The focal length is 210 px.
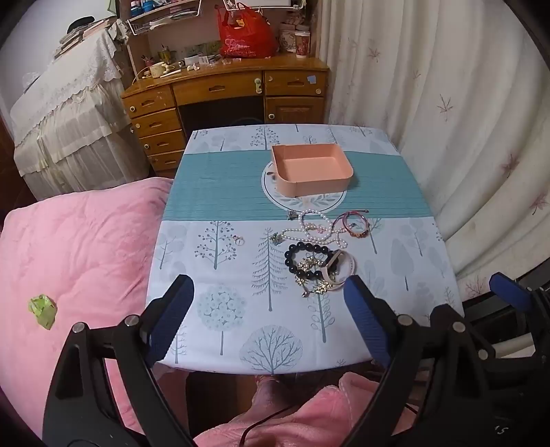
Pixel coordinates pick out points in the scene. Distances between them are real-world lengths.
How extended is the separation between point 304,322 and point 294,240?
0.537 ft

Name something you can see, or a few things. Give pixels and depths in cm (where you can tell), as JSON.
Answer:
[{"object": "pink quilt", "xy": [79, 248]}, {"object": "wooden desk", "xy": [223, 93], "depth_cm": 107.1}, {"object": "tree-print cloth", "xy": [220, 275], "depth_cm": 37.7}, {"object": "empty pink box", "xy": [311, 169], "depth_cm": 53.2}, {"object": "curtain", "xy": [464, 120]}, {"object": "red cord bracelet", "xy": [354, 225]}]

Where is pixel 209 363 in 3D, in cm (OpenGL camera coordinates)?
(-10.1, -24.8, -28.2)

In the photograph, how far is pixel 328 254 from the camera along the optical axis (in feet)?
1.30

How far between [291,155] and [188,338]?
0.48m

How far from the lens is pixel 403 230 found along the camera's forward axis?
43.1 centimetres

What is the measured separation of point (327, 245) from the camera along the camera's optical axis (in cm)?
41.3

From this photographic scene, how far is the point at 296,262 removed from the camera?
1.282 ft

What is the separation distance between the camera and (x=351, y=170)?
46.1 cm

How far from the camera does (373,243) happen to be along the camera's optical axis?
413 millimetres

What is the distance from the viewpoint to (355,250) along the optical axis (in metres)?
0.41

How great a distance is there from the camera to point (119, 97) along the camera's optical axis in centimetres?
105.0

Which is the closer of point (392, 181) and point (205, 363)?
point (205, 363)

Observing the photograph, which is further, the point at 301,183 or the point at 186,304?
the point at 301,183

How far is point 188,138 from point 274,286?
1289 millimetres

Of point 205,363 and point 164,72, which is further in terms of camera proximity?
point 164,72

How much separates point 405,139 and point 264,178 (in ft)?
1.63

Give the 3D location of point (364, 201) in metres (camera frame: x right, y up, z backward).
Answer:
(0.231, 0.037, -0.477)
